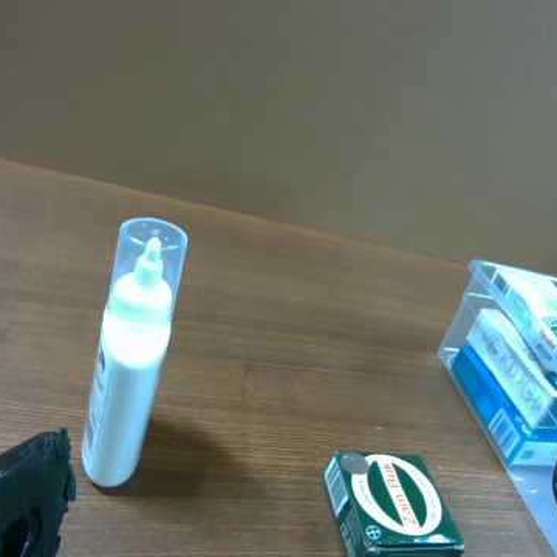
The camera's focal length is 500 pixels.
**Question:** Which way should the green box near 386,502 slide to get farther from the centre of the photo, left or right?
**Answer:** right

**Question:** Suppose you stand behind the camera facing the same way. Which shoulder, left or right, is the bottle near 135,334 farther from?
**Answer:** right

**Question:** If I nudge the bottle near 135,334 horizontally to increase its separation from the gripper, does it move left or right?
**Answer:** left

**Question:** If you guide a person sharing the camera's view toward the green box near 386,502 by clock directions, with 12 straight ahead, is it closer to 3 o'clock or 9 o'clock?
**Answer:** 3 o'clock

